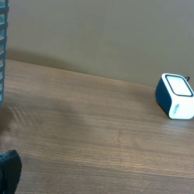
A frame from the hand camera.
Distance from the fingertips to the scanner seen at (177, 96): 16 inches.
